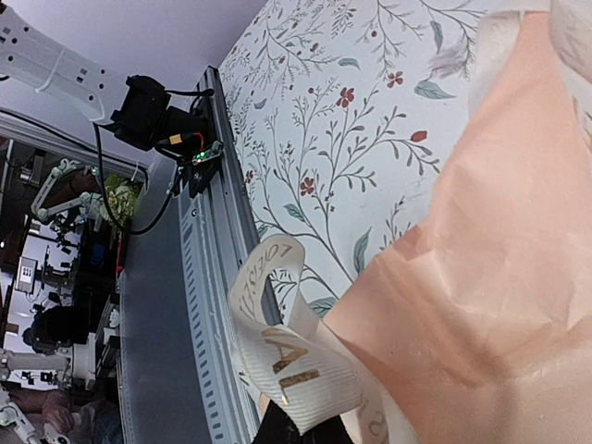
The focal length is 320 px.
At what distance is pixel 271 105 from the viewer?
31.9 centimetres

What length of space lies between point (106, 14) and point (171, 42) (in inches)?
5.63

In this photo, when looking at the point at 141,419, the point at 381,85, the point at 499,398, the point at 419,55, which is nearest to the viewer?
the point at 499,398

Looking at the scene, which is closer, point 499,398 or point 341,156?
point 499,398

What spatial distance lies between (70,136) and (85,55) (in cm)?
19.1

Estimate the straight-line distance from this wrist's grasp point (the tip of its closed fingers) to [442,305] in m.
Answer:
0.08

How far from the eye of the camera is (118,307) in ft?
2.10

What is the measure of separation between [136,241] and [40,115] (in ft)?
1.19

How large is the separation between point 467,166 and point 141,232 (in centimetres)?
60.9

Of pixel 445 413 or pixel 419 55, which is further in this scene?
pixel 419 55

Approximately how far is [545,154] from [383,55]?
5.94 inches

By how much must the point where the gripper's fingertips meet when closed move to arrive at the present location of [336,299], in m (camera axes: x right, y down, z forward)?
(0.023, -0.003, 0.099)

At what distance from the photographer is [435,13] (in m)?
0.18

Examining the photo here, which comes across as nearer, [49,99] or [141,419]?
[141,419]

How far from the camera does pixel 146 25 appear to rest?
1.521 ft

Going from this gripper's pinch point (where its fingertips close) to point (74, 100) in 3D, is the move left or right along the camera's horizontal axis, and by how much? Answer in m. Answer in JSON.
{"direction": "left", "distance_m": 0.251}

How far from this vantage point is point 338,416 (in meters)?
0.07

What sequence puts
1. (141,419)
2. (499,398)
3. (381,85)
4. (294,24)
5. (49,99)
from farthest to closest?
(49,99), (141,419), (294,24), (381,85), (499,398)

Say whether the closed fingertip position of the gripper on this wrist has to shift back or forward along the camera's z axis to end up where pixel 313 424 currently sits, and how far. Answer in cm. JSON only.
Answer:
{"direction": "back", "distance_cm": 3.1}

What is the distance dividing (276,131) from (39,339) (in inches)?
113.31

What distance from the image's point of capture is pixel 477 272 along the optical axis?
12.4 cm

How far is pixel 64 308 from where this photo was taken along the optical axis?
2.41m

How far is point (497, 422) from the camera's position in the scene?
0.10 meters

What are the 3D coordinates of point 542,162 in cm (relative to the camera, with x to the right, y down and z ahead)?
(10.6, -2.5, 10.7)

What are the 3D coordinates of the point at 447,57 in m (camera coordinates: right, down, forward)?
(0.096, -0.105, 0.169)

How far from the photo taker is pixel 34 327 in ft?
6.59

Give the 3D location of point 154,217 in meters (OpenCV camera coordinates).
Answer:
(-0.263, -0.005, 0.542)
